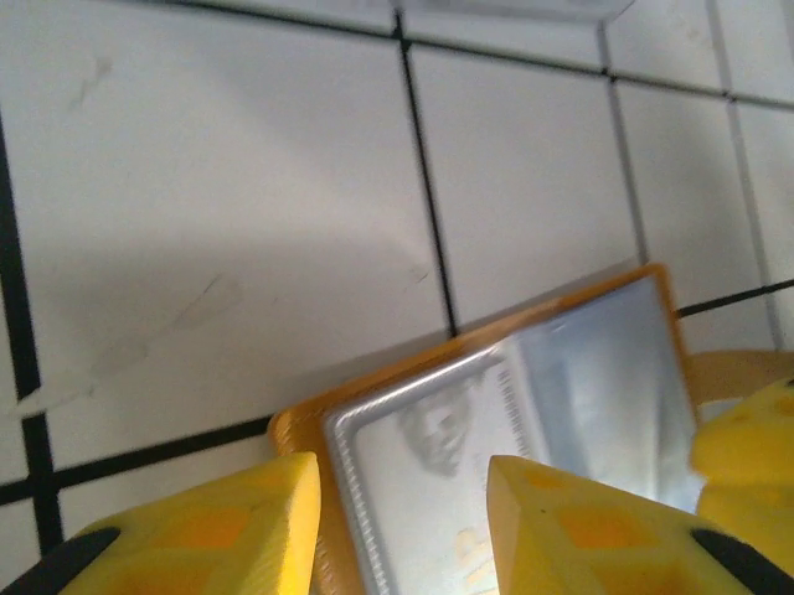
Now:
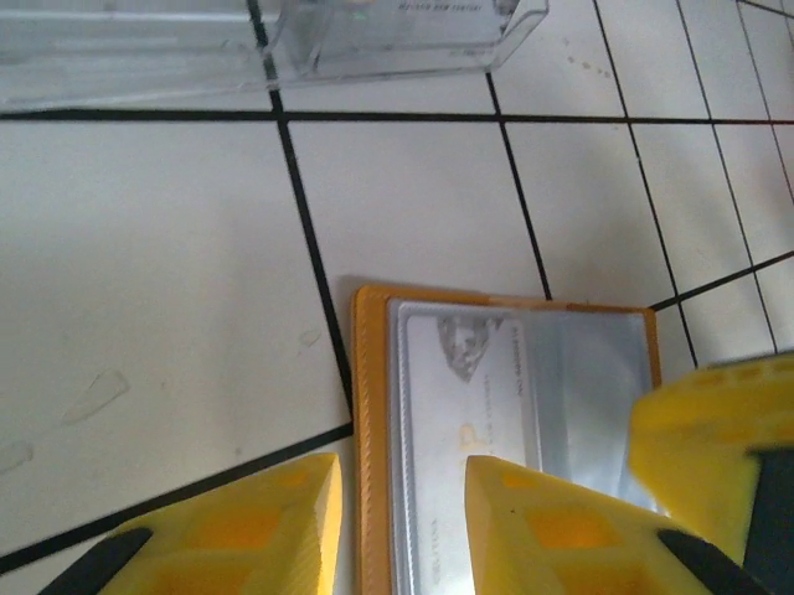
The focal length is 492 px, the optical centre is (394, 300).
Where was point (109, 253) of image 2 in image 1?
[226, 156]
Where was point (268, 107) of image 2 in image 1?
[390, 25]
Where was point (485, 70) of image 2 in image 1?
[599, 23]
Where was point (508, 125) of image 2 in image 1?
[618, 85]
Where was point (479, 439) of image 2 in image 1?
[581, 408]
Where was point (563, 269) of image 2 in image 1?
[662, 243]
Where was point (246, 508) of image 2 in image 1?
on the gripper
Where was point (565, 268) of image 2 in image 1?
[664, 242]
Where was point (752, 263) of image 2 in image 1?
out of view
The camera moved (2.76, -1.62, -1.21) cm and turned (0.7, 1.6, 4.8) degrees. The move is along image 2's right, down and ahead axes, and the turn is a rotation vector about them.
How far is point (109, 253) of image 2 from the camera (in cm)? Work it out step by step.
Same point in image 1: (226, 156)
Lens distortion: small
Corrected for the turn = (226, 156) rotated by (-0.7, -1.6, -4.8) degrees = (200, 176)
Disparity in x = 200 - 109 = 91 px
Pixels from centre = 200 - 394 = -194 px
Depth = (focal length * move right - pixels from centre * move ahead) / disparity = (492 * 2.76 - (-194) * (-1.21)) / 91 = (1357.92 - 234.74) / 91 = 1123.18 / 91 = 12.3 cm
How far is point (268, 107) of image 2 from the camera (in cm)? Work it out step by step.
Same point in image 1: (390, 25)
Lens distortion: small
Corrected for the turn = (390, 25) rotated by (-0.7, -1.6, -4.8) degrees = (354, 34)
Disparity in x = 354 - 268 = 86 px
Pixels from centre = 354 - 394 = -40 px
Depth = (focal length * move right - pixels from centre * move ahead) / disparity = (492 * 2.76 - (-40) * (-1.21)) / 86 = (1357.92 - 48.4) / 86 = 1309.52 / 86 = 15.2 cm
